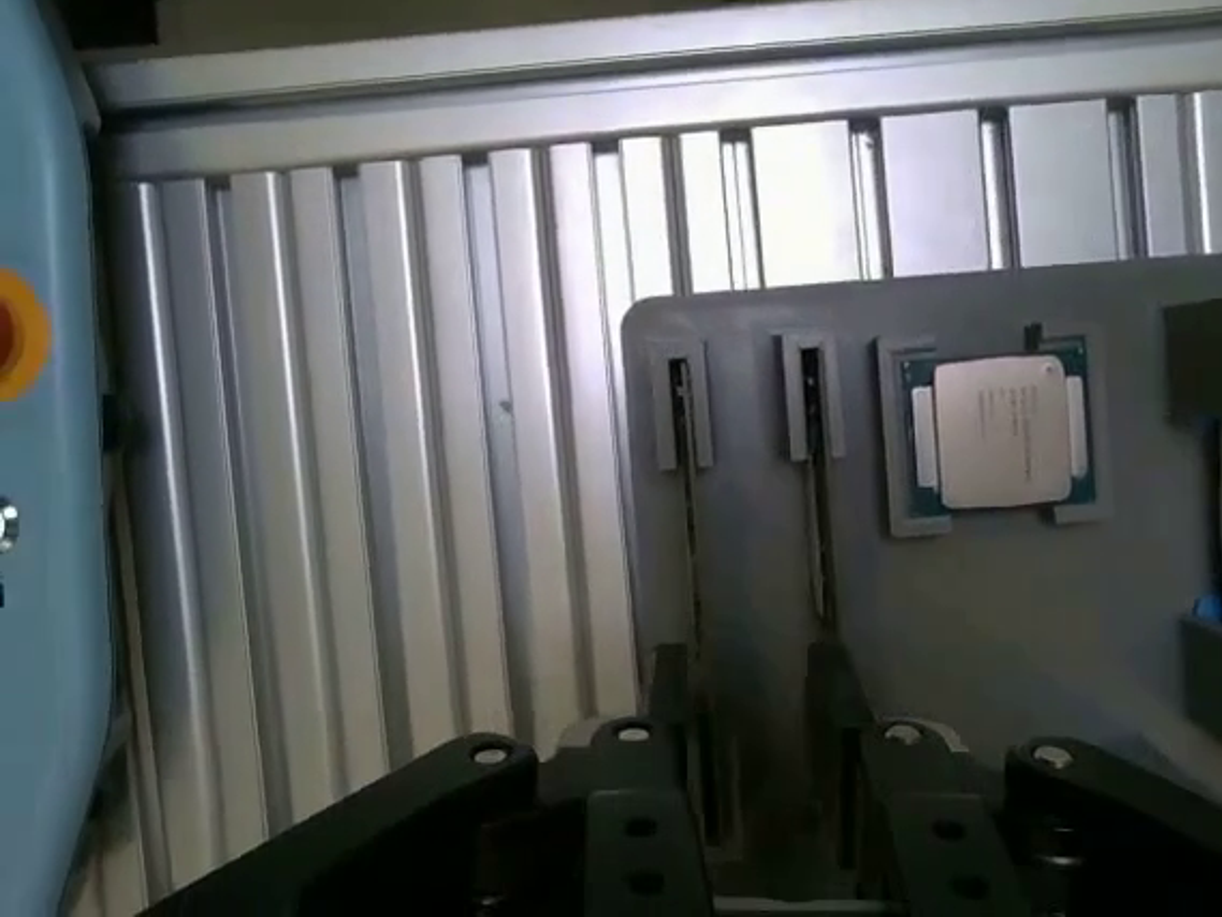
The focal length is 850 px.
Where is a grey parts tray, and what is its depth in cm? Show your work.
Location: (1014, 626)
Opposite edges: (637, 592), (1211, 557)
Span in pixels = sqrt((1211 - 637)**2 + (592 - 557)**2) = 575 px
Real span ~ 17.3 cm
Distance = focal length * real span / span in pixels = 850 * 17.3 / 575 = 25.6 cm
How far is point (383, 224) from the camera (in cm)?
26.4
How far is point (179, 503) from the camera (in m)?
0.265
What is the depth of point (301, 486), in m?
0.267
